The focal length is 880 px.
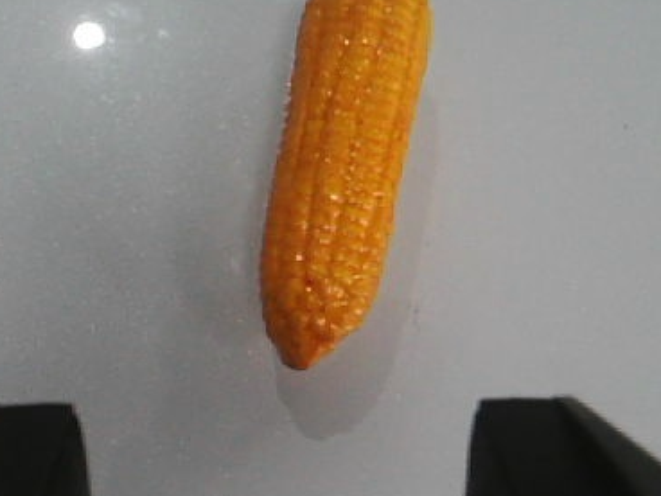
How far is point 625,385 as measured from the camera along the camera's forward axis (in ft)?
0.985

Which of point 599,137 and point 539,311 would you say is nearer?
point 539,311

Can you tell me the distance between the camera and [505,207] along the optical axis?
316 mm

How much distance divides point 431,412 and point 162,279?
0.098 m

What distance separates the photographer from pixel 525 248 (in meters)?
0.312

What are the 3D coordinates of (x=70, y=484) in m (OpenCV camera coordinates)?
(-0.030, 0.027, 0.099)

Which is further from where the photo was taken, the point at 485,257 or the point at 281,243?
the point at 485,257

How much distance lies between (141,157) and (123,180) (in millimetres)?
11

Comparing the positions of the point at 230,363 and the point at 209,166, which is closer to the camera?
the point at 230,363

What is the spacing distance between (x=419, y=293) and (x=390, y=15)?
92 millimetres

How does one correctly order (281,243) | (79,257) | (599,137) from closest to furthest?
1. (281,243)
2. (79,257)
3. (599,137)

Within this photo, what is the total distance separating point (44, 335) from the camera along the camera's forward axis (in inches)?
11.14

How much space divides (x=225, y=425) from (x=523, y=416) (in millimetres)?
188

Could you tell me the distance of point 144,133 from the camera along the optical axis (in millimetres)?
310

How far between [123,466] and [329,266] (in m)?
0.090

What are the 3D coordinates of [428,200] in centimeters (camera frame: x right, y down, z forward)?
(3.4, -1.7, 31.4)

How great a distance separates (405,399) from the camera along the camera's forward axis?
0.952ft

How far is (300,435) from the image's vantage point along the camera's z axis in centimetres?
28.3

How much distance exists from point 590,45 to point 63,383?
227 millimetres

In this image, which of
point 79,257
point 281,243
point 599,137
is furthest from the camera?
point 599,137

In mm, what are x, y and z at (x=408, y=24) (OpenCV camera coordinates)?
(25, -71, 284)

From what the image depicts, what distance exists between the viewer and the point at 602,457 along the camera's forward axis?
0.095m

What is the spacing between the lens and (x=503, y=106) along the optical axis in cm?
32.9
